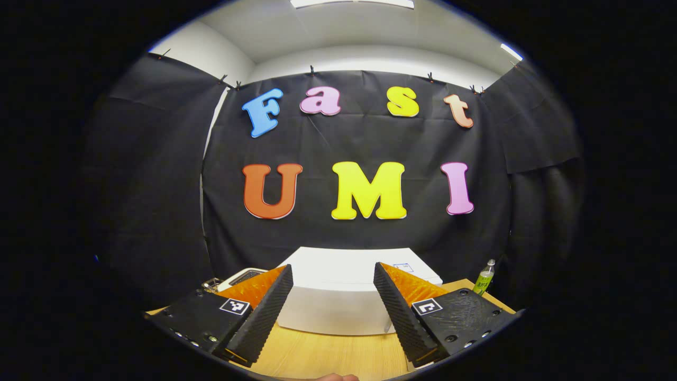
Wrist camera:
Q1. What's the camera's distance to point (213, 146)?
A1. 28.1 inches

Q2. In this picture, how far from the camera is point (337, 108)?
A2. 30.1 inches

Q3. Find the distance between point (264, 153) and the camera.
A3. 29.4 inches

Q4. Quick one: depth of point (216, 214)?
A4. 26.9 inches

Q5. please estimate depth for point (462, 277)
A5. 22.7 inches

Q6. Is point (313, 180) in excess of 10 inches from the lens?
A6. yes

